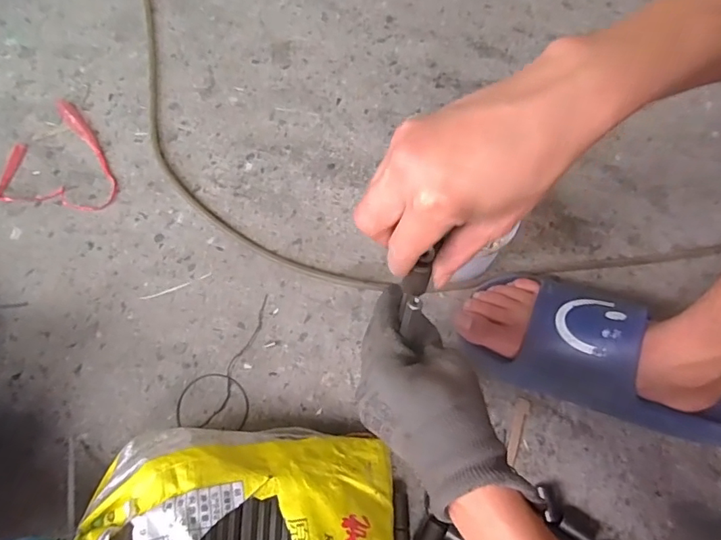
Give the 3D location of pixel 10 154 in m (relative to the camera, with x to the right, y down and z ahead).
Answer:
(-0.479, -0.159, 0.627)

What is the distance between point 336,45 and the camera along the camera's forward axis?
0.71 metres

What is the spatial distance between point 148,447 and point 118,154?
1.326ft

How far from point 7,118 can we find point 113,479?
21.65 inches

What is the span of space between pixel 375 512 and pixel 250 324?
9.10 inches

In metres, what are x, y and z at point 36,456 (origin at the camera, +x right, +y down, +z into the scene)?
(-0.331, 0.190, 0.470)

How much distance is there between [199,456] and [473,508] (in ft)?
0.73

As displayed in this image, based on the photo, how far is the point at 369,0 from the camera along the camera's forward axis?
74.9cm

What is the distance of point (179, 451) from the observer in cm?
39.8

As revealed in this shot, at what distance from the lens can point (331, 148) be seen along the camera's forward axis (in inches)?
24.95

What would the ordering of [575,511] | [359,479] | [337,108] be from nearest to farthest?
[359,479] → [575,511] → [337,108]

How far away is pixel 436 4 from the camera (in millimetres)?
750

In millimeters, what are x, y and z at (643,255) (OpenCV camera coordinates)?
(323, -17, 584)

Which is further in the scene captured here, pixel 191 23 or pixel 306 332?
pixel 191 23

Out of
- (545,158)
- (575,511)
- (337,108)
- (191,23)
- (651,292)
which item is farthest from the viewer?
(191,23)

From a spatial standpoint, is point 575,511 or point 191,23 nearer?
point 575,511

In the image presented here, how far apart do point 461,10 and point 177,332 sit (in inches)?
24.61

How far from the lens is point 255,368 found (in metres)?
0.52

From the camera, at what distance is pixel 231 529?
1.413 feet

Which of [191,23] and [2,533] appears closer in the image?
[2,533]

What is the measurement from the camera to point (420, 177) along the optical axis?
245mm

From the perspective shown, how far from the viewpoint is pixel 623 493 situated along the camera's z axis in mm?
480

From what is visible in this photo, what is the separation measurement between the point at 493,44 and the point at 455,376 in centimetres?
56.4
